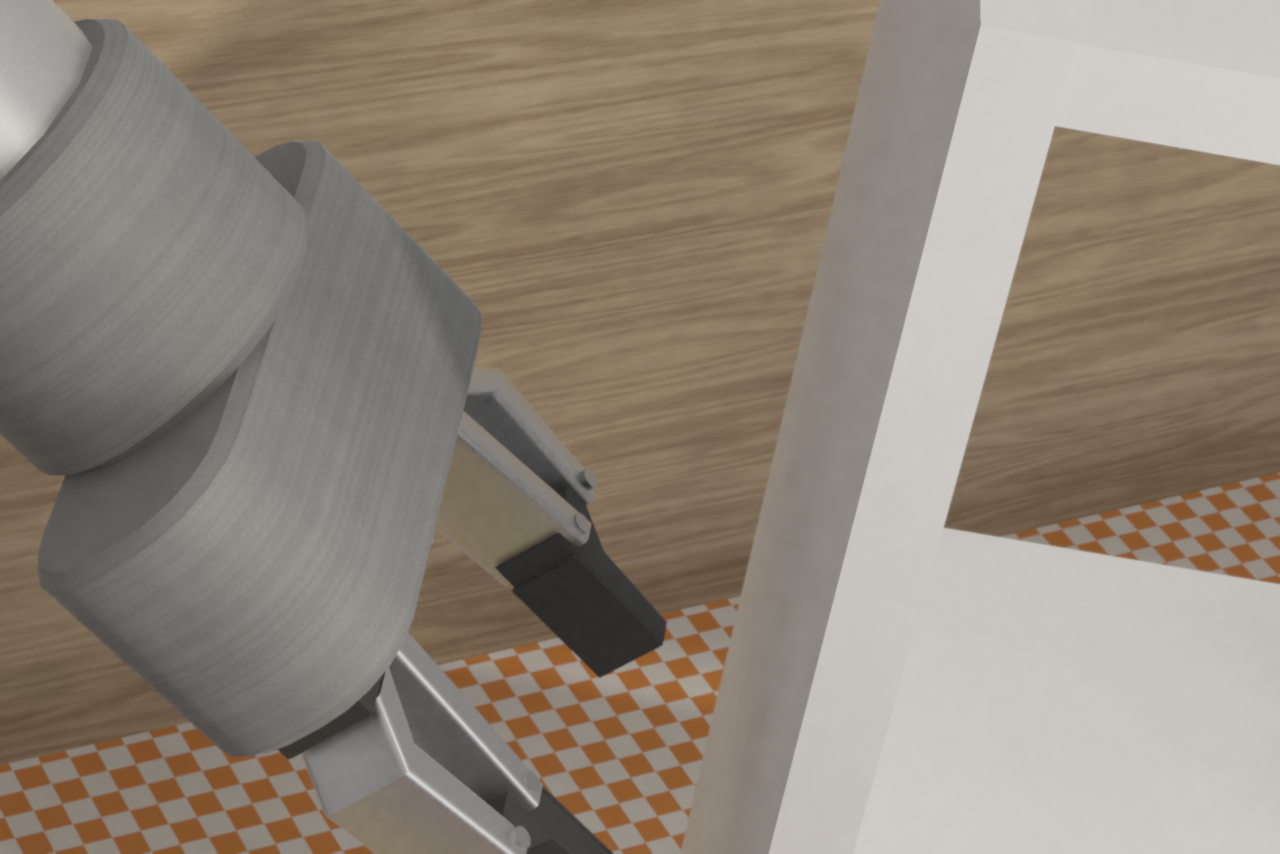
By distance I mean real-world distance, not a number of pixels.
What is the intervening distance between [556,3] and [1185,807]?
34.5 cm

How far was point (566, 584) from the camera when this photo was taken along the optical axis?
2.417ft

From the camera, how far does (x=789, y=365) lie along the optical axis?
3.647 ft

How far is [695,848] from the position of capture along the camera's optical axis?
2.657 ft

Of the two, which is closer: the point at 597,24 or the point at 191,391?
the point at 191,391

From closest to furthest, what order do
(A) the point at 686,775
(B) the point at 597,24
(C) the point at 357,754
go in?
(C) the point at 357,754
(B) the point at 597,24
(A) the point at 686,775

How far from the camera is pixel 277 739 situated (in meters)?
0.638

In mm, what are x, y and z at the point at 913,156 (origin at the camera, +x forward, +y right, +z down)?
(595, 47, -47)

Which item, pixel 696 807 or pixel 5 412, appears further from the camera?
pixel 696 807

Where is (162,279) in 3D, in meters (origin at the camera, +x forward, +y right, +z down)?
(0.624, -0.086, -0.027)

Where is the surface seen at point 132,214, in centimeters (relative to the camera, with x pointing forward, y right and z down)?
(62.0, -9.1, -3.8)

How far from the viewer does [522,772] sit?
672 mm

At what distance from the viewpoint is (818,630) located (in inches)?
24.36

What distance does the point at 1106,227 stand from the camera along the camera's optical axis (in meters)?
1.144

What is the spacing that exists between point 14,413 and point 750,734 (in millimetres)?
173

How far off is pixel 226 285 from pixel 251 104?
0.318 metres

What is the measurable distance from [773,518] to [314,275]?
13.4 cm

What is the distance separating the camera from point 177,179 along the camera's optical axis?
627 millimetres

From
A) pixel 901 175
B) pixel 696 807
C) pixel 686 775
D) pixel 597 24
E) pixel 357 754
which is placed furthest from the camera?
pixel 686 775

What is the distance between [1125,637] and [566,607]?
126mm

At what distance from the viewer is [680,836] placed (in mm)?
1027

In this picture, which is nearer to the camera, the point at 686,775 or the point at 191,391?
the point at 191,391
